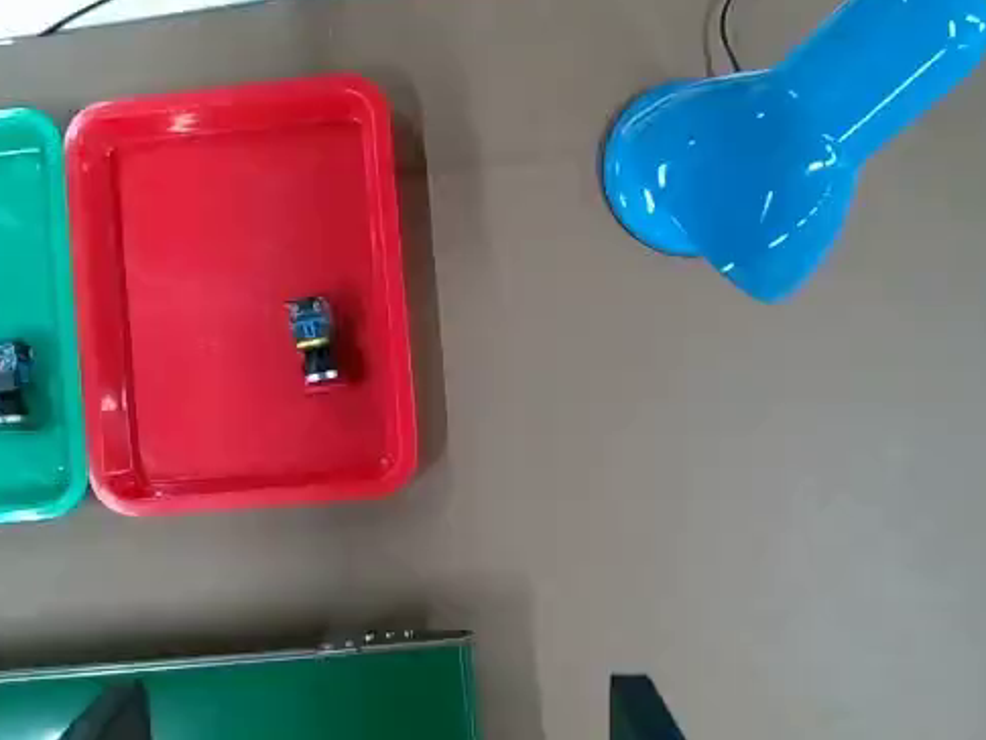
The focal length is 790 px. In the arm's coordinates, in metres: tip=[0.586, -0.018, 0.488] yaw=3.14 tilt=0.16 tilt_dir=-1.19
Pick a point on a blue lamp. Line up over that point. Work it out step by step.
Blue lamp: at (732, 169)
Going straight down, the gripper lands at: (457, 490)
Gap right in the image ≈ 0.126 m
Gap up in the image ≈ 0.157 m
Image right, in the arm's axes = (cos(yaw), sin(yaw)) = (cos(3.14), sin(3.14)) = (-1.000, 0.002)
Image up, in the arm's axes = (-sin(yaw), cos(yaw)) = (-0.002, -1.000)
Move = gap right · image right + gap up · image up = 0.126 · (-1.000, 0.002) + 0.157 · (-0.002, -1.000) = (-0.126, -0.157) m
New position = tip + move = (0.586, -0.018) + (-0.126, -0.157) = (0.460, -0.175) m
Distance to move = √((-0.126)² + (-0.157)²) = 0.201 m
Lined up before the move (within 0.02 m)? 0.201 ≥ 0.02, so no
